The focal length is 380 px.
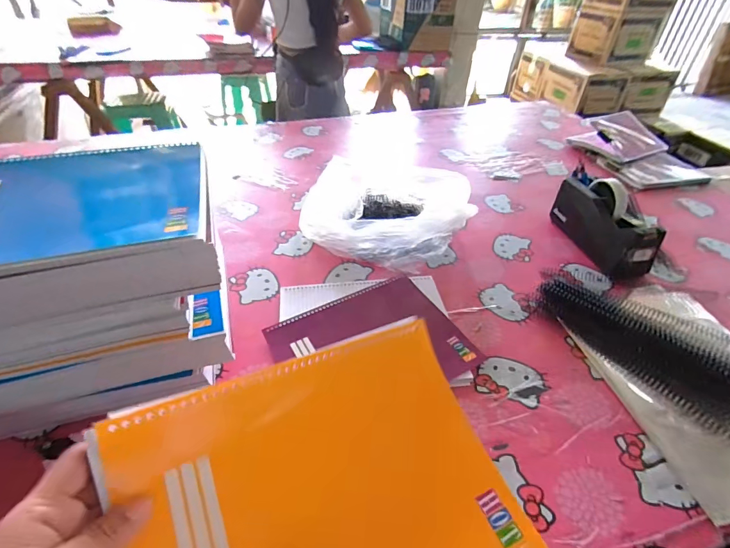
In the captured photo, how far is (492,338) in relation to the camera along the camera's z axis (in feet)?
1.799

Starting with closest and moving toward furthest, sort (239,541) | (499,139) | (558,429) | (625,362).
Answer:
1. (239,541)
2. (558,429)
3. (625,362)
4. (499,139)

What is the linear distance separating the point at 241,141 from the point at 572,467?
106.0cm

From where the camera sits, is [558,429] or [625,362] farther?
[625,362]

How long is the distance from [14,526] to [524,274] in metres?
0.657

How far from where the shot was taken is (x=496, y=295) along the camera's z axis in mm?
619

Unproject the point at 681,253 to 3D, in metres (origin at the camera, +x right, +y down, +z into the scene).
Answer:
(0.613, -0.040, 0.736)

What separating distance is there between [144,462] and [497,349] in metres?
0.442

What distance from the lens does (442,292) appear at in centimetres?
61.4

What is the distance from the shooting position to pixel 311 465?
0.289 m

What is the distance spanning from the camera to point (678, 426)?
45.1 centimetres

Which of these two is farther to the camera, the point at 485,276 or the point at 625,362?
the point at 485,276

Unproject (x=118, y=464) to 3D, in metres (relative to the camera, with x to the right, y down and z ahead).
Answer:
(-0.143, 0.111, 0.220)

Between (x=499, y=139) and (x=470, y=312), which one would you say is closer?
(x=470, y=312)

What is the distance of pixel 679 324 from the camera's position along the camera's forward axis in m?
0.574

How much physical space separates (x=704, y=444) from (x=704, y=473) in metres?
0.037

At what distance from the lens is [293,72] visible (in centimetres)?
165.0

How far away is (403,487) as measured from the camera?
0.949 feet

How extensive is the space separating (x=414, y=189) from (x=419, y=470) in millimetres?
588

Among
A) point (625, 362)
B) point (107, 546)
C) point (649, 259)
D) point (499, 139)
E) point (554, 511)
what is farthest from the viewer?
point (499, 139)

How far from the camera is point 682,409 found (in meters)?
0.468

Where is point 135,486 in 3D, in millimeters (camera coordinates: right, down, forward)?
(-137, 127, 226)

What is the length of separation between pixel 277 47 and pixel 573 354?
5.445 feet
